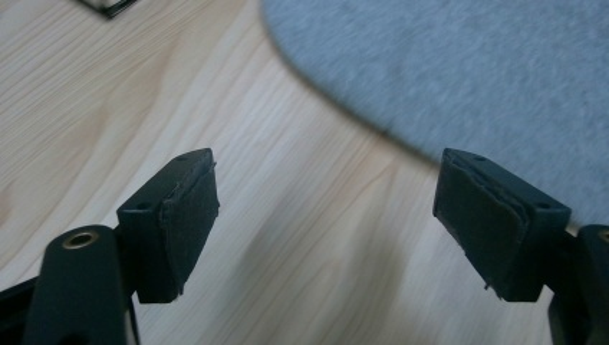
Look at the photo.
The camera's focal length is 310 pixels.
### The curved beanie located at x=458, y=65 from the surface at x=148, y=105, distance (inches)? Round it. Don't use digits.
six inches

### Where along the depth axis is the curved beanie located at x=458, y=65, counting from the camera (inches)? Round it. Don't use digits.
six inches

### Okay, how far behind the surface at x=43, y=204 does the surface at x=148, y=105 sit (inches)? Round it. Don't use digits.
one inch

### camera to the surface at x=237, y=308 distance pls
In inches, please. Round it. Don't use digits.
four inches

### Please determine whether the surface at x=265, y=168 is closer to the camera than the surface at x=62, y=296. Return a boolean.
false

### So how far away from us is the surface at x=53, y=180 in this picture (inches)? Round it. Don't use digits.
five inches

### Measure the straight-line distance from the surface at x=53, y=180 to the surface at x=62, y=296. In inches, please. Round it. Don't use digits.
four inches

